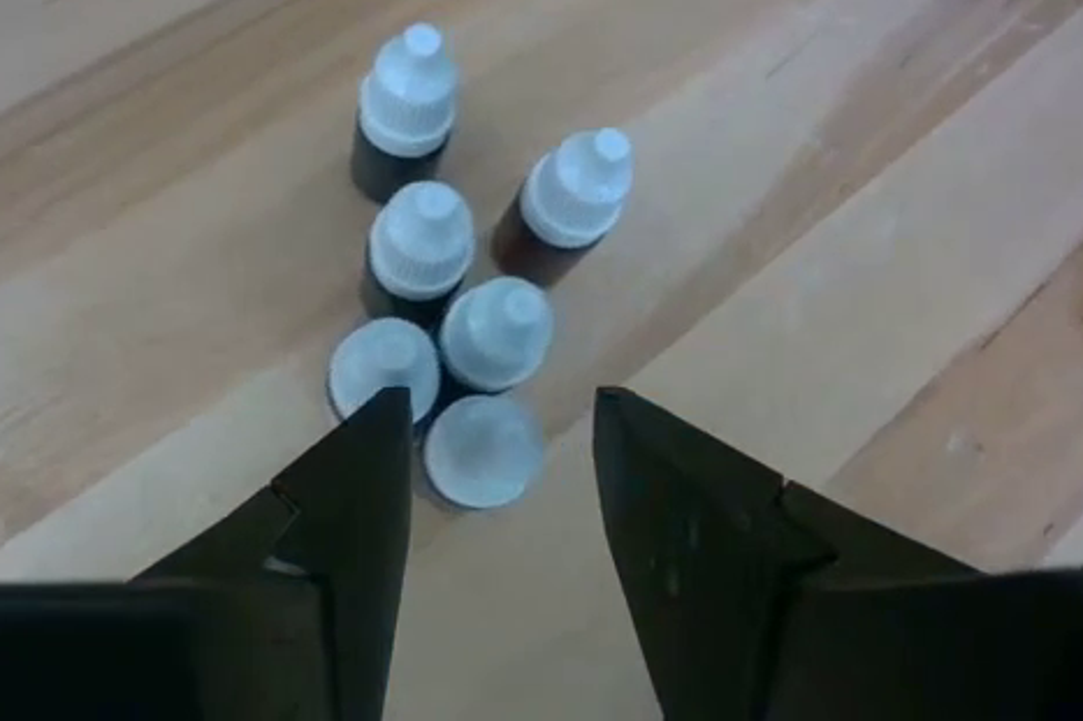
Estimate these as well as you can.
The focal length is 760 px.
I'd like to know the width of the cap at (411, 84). About 17mm.
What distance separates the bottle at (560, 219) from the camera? About 135mm.
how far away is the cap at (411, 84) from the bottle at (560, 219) About 35mm.
